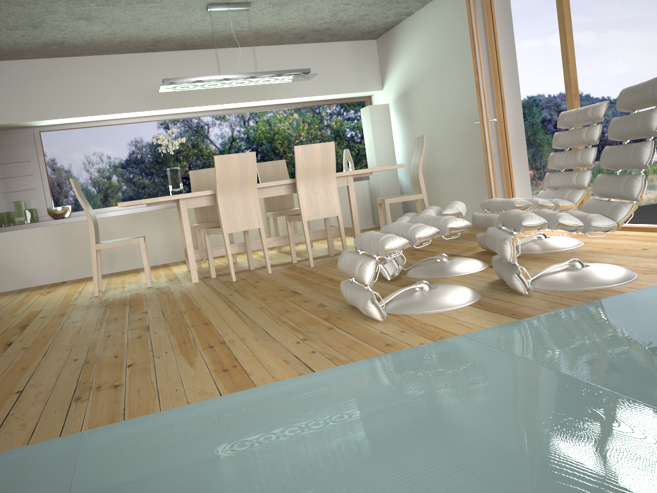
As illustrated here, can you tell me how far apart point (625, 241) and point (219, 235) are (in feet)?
14.8

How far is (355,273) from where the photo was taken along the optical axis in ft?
8.95

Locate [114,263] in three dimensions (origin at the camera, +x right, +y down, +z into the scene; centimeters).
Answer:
(-245, 39, 652)

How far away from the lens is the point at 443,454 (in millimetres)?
1378

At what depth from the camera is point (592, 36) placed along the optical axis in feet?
14.4

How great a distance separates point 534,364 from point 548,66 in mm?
18608

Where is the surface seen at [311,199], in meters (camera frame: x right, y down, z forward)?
(-0.14, -0.25, 4.80)

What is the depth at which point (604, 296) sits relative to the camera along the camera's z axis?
2.58 metres

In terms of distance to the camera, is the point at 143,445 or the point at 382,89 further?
the point at 382,89

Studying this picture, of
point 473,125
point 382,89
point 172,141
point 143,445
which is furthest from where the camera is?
point 382,89

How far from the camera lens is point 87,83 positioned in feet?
20.9

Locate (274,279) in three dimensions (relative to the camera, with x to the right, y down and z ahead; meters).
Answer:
(-0.41, 0.39, 4.40)

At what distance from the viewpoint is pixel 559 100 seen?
18486mm

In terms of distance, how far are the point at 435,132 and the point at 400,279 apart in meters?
3.24

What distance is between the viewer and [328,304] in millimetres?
3234

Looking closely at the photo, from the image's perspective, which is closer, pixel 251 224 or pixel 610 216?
pixel 610 216

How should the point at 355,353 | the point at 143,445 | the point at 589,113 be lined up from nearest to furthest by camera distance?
the point at 143,445, the point at 355,353, the point at 589,113

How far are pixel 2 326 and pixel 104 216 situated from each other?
8.53 feet

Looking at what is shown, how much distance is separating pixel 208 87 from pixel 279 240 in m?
1.60

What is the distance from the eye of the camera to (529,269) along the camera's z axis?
134 inches

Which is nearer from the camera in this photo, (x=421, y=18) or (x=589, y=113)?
(x=589, y=113)

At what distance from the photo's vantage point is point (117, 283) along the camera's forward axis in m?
5.52

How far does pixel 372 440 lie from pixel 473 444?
0.26 m
